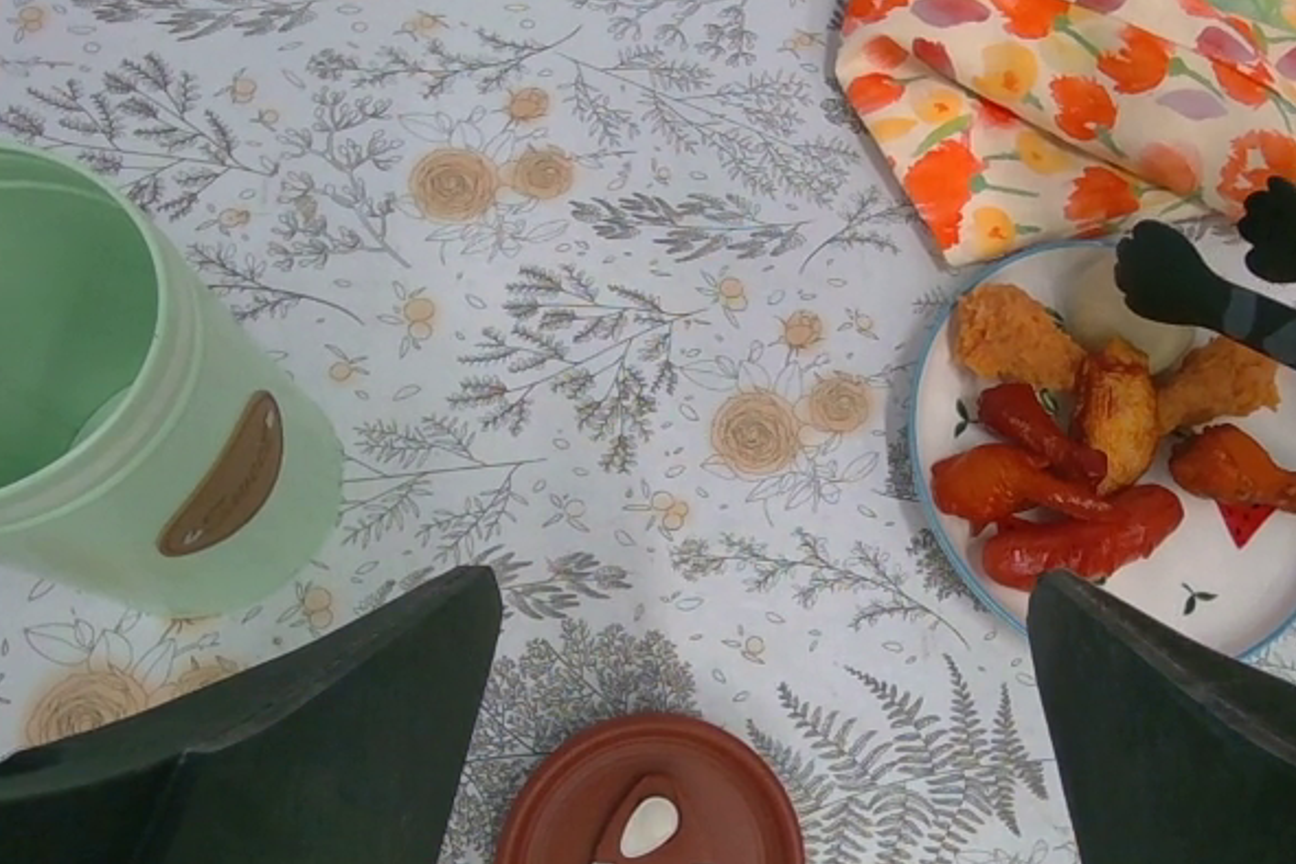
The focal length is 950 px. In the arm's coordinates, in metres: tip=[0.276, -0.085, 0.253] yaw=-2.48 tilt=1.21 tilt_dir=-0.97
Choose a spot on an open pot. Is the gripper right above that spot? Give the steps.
Open pot: pixel (42, 531)
Where the gripper would land: (685, 710)
Offset right in the picture ≈ -0.173 m
Offset up in the picture ≈ 0.031 m
Picture right, in the arm's axes = (cos(yaw), sin(yaw)) = (cos(-2.48), sin(-2.48)) = (-0.789, -0.614)
Picture up, in the arm's axes = (-sin(yaw), cos(yaw)) = (0.614, -0.789)
Move = offset right × picture right + offset up × picture up = -0.173 × (-0.789, -0.614) + 0.031 × (0.614, -0.789) = (0.156, 0.082) m
Target = tip + move = (0.276, -0.085) + (0.156, 0.082) = (0.432, -0.003) m
Distance to move = √(0.156² + 0.082²) = 0.176 m
Lined up (within 0.02 m)? 0.176 ≥ 0.02, so no
